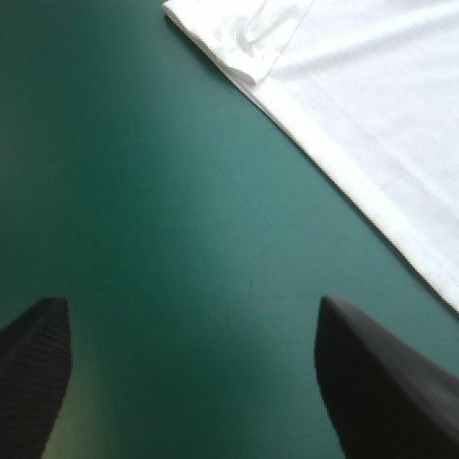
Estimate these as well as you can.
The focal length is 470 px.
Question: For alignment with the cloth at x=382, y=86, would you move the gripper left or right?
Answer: My answer: right.

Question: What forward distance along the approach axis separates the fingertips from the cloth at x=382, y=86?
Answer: About 27.1 cm along the axis.

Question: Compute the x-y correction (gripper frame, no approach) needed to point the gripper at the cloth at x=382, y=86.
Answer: It's 14.7 cm right and 2.8 cm up in the gripper's frame.

